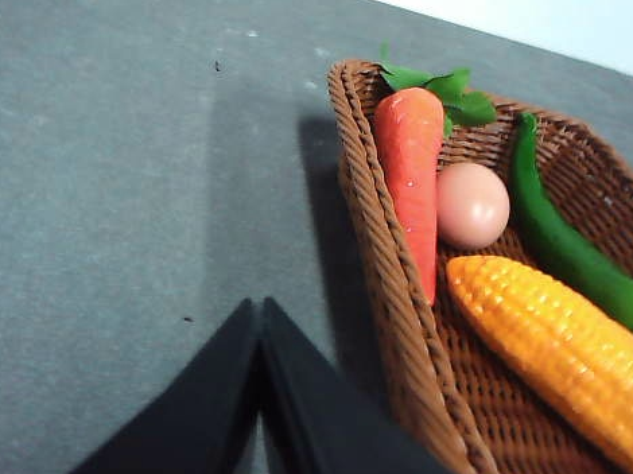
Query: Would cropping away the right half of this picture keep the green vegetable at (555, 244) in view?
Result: No.
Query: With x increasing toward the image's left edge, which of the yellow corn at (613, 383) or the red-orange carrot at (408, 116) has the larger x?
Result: The red-orange carrot.
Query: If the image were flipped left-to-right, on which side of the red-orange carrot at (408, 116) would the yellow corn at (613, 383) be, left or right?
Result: Left.
